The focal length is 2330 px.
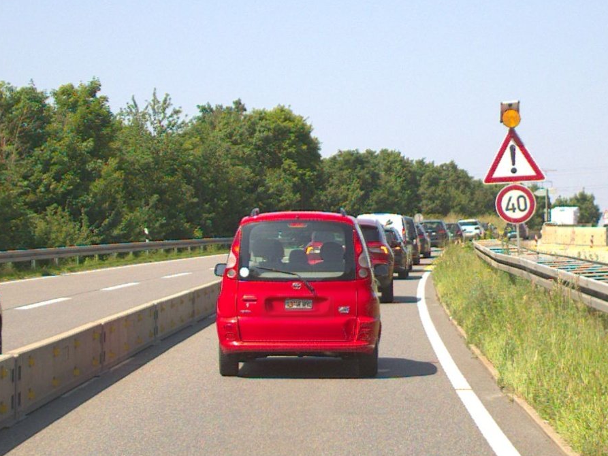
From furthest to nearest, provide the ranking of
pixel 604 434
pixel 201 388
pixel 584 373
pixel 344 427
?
pixel 201 388
pixel 584 373
pixel 344 427
pixel 604 434

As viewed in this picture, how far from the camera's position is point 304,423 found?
59.3ft

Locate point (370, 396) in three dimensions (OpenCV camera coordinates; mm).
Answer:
(593, 1481, 20600)

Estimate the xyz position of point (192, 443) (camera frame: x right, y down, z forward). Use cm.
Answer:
(-78, 150, 1629)

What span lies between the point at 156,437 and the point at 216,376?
6.62 metres

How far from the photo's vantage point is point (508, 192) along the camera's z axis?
43.4 m

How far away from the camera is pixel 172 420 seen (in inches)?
716

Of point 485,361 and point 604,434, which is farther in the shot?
point 485,361

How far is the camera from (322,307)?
74.7 ft

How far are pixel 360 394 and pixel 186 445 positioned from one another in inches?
201

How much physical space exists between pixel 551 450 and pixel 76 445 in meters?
3.27

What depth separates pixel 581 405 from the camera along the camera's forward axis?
1688 cm

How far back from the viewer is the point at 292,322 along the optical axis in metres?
22.7

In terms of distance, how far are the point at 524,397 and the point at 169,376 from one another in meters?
4.29

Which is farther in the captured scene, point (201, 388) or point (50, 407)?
point (201, 388)

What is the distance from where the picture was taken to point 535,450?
623 inches

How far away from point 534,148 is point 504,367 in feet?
62.7

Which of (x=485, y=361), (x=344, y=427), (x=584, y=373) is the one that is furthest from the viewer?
(x=485, y=361)

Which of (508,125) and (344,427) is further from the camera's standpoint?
(508,125)

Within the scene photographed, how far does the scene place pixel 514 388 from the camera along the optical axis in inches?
862

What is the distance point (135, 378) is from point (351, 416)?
16.3 ft

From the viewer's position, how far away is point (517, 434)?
1696cm

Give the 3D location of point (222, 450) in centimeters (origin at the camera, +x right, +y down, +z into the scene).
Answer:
(-55, 150, 1579)
